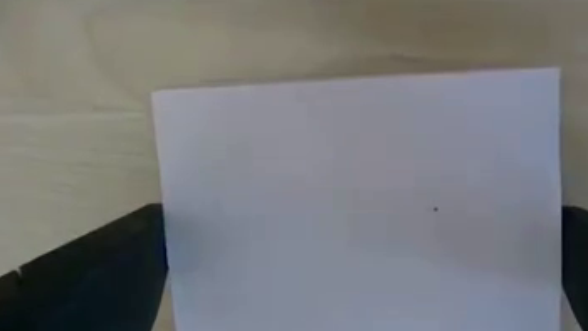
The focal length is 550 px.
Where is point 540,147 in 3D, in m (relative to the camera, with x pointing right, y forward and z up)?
(0.044, 0.096, 0.003)

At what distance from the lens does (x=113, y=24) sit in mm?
109

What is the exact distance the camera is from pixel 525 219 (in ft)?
0.33

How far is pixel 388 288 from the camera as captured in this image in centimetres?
10.6

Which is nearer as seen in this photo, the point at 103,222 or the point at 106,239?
the point at 106,239

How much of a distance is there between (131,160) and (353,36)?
5.2cm

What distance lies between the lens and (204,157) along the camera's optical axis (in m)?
0.11

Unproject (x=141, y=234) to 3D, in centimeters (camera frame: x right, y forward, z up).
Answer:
(-2.7, 9.8, -1.2)

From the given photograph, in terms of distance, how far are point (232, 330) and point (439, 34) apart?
71 millimetres

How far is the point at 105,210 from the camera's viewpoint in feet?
0.39

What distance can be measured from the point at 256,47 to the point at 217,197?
3.0cm

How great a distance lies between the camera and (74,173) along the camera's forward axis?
0.12m

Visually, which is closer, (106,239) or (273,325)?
(106,239)

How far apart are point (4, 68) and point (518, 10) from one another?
0.340 feet

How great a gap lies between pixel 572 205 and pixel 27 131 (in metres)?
0.11

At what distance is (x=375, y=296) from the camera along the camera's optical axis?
107 millimetres

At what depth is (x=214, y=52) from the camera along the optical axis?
4.20 inches

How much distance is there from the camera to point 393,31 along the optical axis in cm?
10.0

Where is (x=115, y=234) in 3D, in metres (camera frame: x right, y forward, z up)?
(-0.030, 0.093, -0.012)
